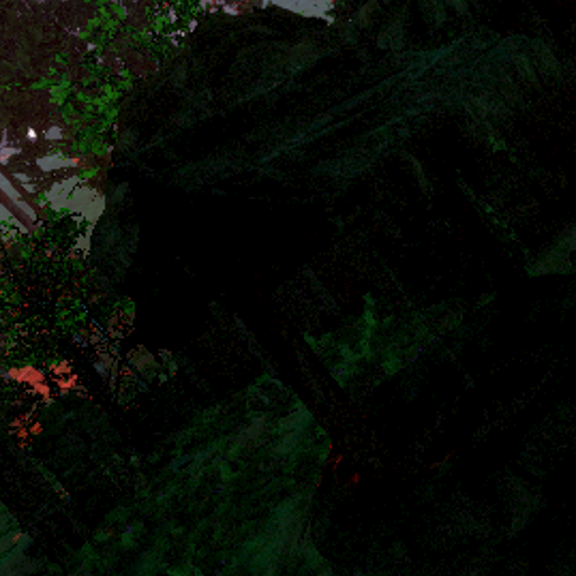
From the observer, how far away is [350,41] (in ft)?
14.5

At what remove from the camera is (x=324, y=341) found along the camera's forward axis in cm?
1161

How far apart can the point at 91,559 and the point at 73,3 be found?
5427cm

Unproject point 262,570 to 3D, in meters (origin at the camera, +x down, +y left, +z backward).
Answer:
(2.36, 0.15, -6.31)

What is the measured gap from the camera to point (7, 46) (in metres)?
54.2

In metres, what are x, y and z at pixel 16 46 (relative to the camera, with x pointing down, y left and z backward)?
(-19.90, 21.43, -56.84)

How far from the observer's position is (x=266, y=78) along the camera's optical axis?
11506 millimetres

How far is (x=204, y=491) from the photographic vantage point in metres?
9.02

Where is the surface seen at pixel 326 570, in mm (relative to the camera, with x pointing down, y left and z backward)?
(2063, -345, -5432)

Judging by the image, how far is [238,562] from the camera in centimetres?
684

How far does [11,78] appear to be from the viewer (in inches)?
2027

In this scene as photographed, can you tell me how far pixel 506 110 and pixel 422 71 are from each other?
1.96ft

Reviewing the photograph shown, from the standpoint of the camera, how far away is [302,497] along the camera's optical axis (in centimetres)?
699

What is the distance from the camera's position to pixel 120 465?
39.0 feet
